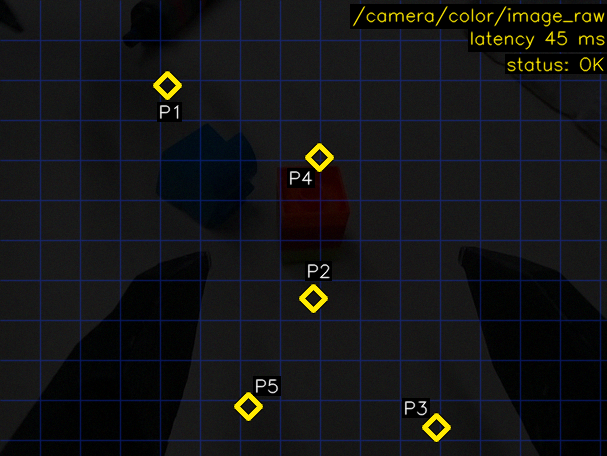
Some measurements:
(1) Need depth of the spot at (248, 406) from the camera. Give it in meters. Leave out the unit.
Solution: 0.154
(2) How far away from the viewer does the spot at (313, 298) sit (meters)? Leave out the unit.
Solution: 0.186
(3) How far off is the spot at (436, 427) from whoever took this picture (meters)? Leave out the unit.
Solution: 0.154
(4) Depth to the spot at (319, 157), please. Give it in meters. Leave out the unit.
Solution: 0.245
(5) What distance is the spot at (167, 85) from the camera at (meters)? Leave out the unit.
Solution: 0.278
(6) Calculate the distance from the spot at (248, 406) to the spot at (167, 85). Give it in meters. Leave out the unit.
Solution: 0.231
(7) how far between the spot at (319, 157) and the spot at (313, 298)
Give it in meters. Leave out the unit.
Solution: 0.101
